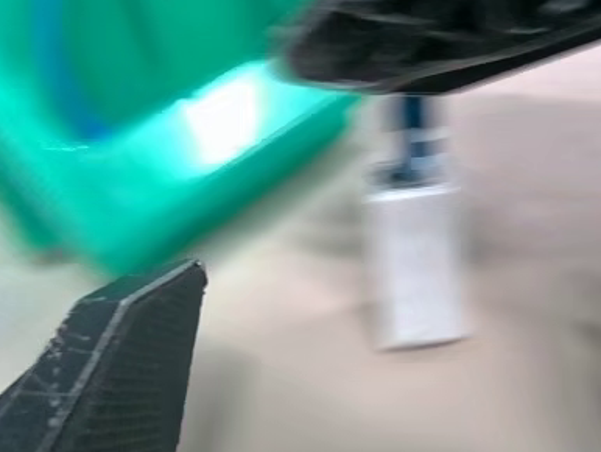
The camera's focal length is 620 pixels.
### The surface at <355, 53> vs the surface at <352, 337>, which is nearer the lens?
surface at <355, 53>

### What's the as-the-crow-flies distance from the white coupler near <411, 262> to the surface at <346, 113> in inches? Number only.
2.9

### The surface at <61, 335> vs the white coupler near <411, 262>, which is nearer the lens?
surface at <61, 335>

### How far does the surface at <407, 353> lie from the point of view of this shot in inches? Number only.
4.5

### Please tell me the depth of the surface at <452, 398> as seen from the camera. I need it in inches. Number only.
4.1

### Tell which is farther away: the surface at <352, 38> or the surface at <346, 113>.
surface at <346, 113>

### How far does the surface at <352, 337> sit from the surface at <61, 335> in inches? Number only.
2.4

